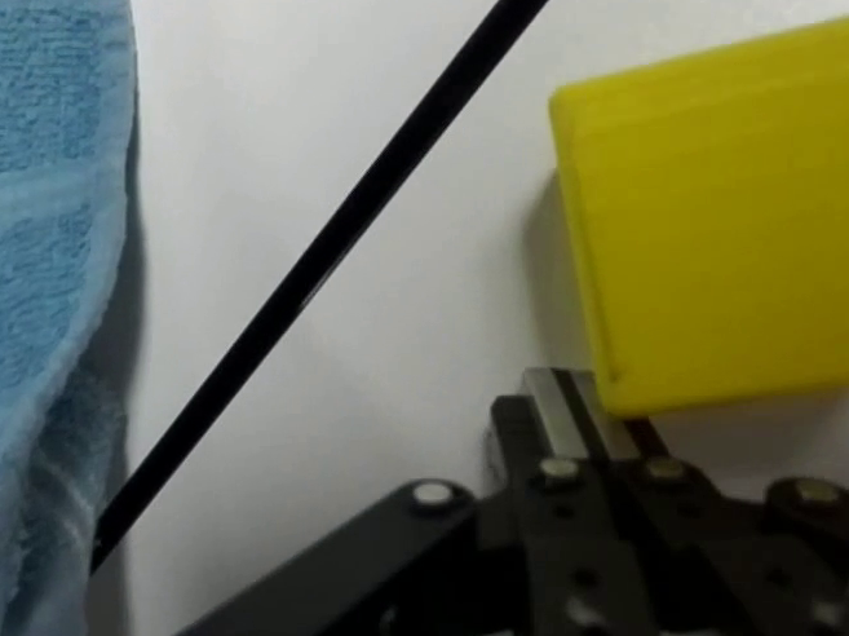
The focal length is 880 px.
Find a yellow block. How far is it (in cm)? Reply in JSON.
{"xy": [774, 221], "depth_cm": 12.2}
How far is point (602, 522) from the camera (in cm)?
11.1
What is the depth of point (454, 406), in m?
0.185
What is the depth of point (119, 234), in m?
0.184
